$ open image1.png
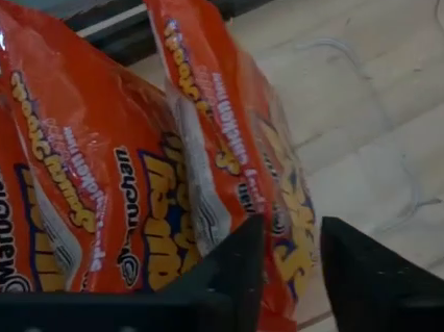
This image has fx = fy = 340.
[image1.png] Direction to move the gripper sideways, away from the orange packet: right.
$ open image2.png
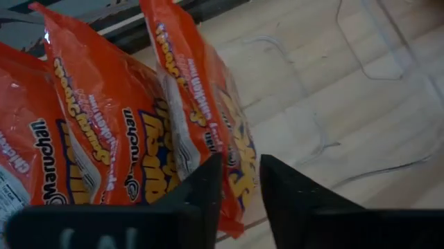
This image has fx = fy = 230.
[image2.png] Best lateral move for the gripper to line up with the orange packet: left.
